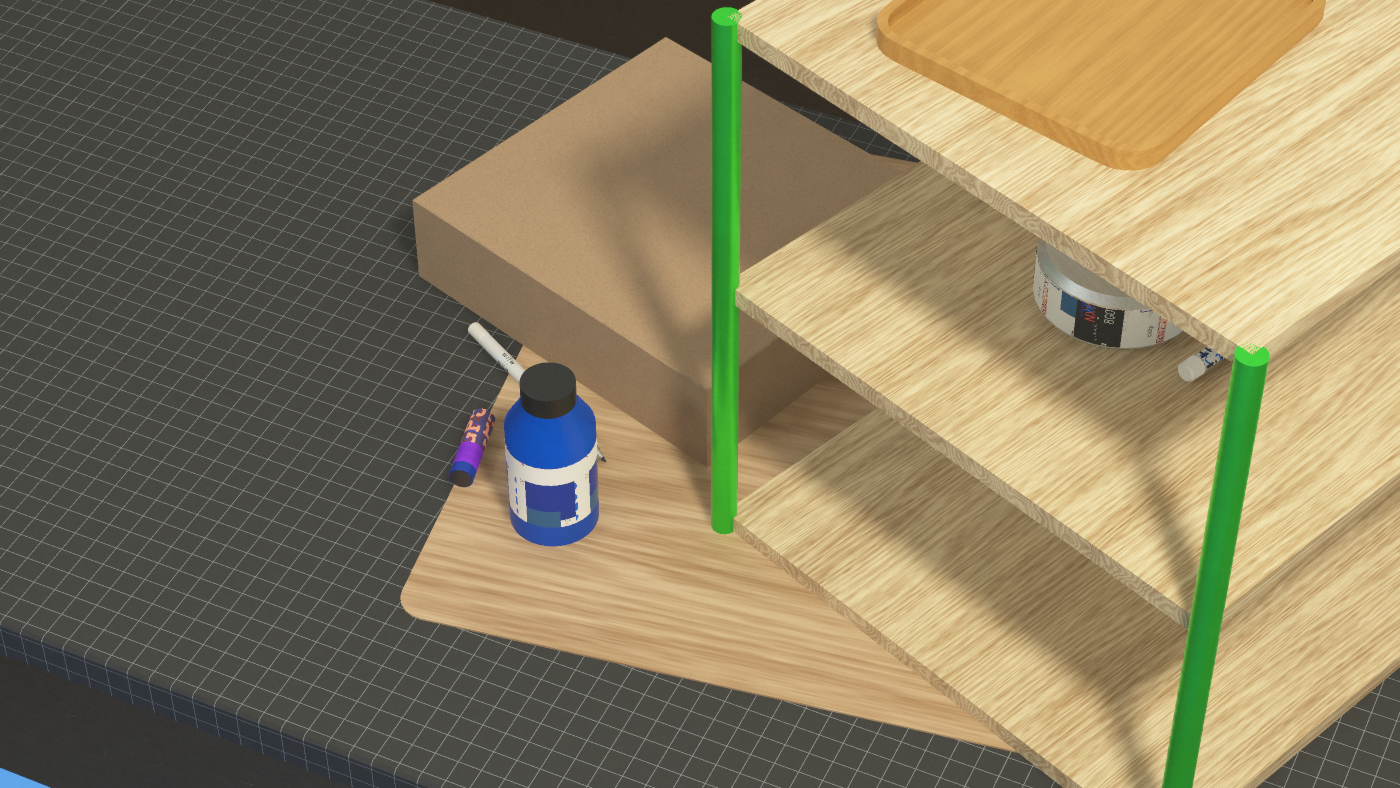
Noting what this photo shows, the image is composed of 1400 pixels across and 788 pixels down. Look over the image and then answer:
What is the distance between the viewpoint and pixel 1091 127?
1339 mm

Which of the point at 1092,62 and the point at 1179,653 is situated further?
the point at 1179,653

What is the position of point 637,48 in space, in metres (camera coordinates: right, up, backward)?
(-0.073, 0.403, -3.475)

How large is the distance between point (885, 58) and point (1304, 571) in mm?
413

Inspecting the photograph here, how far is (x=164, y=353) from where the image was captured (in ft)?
5.731

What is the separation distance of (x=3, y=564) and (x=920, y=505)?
50.2 centimetres

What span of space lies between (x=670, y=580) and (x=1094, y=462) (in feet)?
0.938

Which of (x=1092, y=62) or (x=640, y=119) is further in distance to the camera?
(x=640, y=119)

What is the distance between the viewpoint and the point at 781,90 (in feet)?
11.212

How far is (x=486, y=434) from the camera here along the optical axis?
1.681 meters

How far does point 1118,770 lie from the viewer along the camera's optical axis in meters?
1.506

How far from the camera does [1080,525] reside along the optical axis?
4.584 ft

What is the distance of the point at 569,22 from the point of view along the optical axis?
11.520 feet

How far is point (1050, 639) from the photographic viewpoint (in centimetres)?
156.9

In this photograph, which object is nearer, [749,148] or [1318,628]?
[1318,628]

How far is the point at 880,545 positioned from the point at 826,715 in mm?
115

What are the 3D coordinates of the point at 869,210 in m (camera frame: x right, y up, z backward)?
(0.089, 0.096, -1.561)
